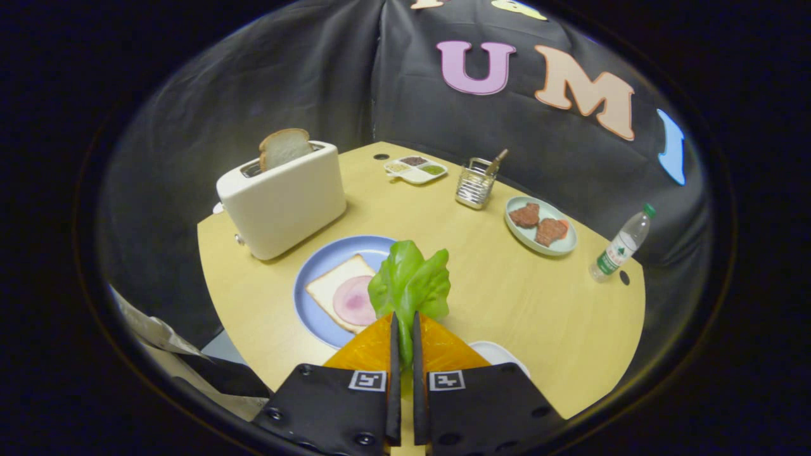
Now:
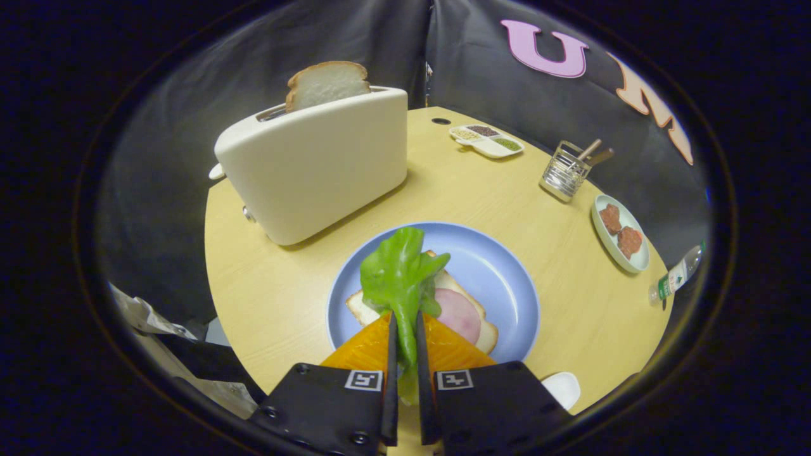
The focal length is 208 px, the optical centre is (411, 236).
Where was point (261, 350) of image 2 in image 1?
[252, 335]
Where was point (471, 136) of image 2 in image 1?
[401, 168]
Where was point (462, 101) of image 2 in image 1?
[401, 133]
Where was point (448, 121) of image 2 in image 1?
[387, 156]
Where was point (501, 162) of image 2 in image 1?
[424, 186]
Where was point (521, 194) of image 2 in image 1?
[438, 209]
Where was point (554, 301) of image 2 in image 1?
[465, 284]
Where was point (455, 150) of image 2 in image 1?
[387, 182]
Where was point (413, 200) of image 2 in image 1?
[352, 224]
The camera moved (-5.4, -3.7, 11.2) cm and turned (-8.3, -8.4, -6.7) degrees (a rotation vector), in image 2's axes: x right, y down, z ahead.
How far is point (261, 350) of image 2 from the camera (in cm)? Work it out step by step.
Match in image 1: (252, 335)
Lens distortion: too large to triangulate
Depth by eye ≈ 15.2 cm
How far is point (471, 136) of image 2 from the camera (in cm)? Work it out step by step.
Match in image 1: (401, 168)
Lens distortion: too large to triangulate
Depth by eye ≈ 40.2 cm
